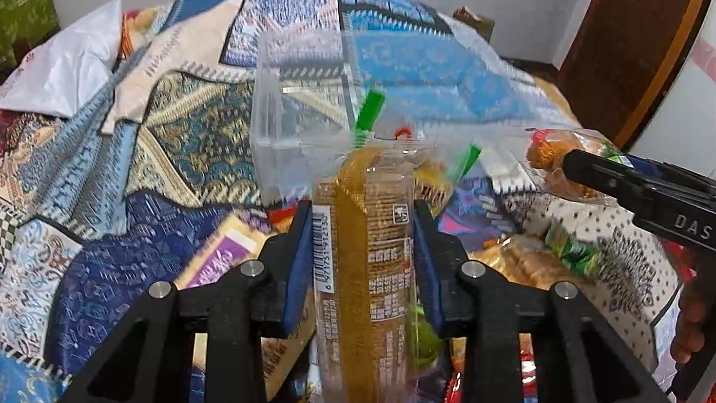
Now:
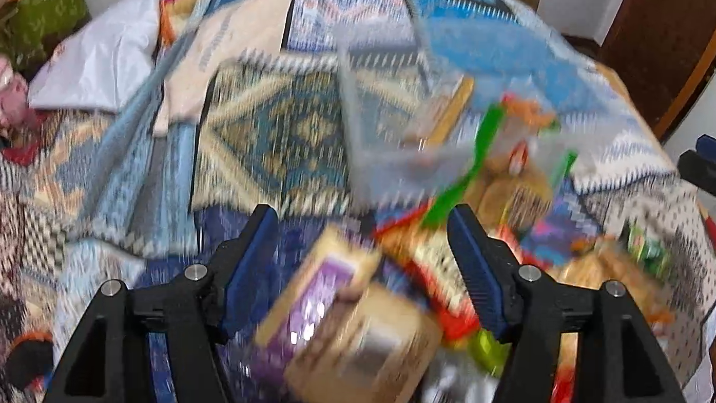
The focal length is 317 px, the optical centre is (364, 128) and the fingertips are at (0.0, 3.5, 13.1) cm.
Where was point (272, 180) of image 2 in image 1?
[196, 173]
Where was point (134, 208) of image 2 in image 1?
[79, 196]
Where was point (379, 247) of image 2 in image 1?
[275, 230]
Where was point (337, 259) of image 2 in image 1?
[236, 238]
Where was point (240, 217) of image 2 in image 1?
[163, 203]
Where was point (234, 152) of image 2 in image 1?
[166, 148]
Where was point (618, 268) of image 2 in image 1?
[529, 262]
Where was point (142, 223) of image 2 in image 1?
[85, 209]
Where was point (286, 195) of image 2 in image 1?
[206, 186]
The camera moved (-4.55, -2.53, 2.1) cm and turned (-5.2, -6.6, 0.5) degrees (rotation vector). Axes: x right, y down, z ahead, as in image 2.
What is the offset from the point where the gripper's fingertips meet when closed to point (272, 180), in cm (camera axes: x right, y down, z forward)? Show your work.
Match in image 1: (196, 173)
Lens distortion: too large to triangulate
Depth ≈ 26.1 cm
Right of the camera ≈ -8.0 cm
Down from the camera ≈ 4.4 cm
Offset = (right, down, depth) - fingertips = (-8.0, 4.4, 26.1) - (0.0, 3.5, 13.1) = (-8.0, 0.9, 13.0) cm
Between the fingers? no
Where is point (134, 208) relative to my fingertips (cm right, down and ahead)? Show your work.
Match in image 1: (79, 196)
Lens distortion: too large to triangulate
Depth ≈ 23.0 cm
Right of the camera ≈ -21.5 cm
Down from the camera ≈ 7.4 cm
Offset = (right, down, depth) - fingertips = (-21.5, 7.4, 23.0) - (0.0, 3.5, 13.1) = (-21.5, 3.9, 9.9) cm
Between the fingers? no
